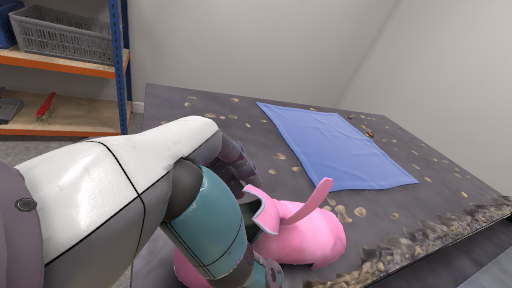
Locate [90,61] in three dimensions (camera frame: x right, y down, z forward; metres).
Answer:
(-0.916, -0.457, 1.100)

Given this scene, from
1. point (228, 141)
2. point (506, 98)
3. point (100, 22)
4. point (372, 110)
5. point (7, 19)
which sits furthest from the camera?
point (372, 110)

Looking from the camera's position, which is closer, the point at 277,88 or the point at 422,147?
the point at 422,147

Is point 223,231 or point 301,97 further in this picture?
point 301,97

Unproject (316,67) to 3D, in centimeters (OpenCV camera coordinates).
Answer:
(64.7, -81.8, 212.5)

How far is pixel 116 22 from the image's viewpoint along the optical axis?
98.8cm

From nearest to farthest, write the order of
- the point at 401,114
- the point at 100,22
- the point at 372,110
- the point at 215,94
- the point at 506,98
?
the point at 215,94 → the point at 100,22 → the point at 506,98 → the point at 401,114 → the point at 372,110

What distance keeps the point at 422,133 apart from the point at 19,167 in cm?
232.7

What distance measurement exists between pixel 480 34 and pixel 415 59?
411 mm

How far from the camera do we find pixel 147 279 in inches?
7.19

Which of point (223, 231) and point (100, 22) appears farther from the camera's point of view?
point (100, 22)

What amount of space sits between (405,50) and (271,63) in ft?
4.245

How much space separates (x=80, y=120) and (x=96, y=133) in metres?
0.160

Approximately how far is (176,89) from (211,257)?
0.471 meters

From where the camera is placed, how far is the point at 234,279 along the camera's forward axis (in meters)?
0.106

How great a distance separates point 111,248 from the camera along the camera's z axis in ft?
0.201

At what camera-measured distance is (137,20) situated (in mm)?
1361

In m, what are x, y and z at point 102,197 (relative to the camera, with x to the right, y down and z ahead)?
(-0.048, 0.017, 0.062)

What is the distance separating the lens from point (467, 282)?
1.087 feet

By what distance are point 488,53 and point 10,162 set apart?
3.119m

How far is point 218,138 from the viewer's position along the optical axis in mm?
145

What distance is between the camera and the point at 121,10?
1298 mm

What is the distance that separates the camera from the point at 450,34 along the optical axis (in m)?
1.622
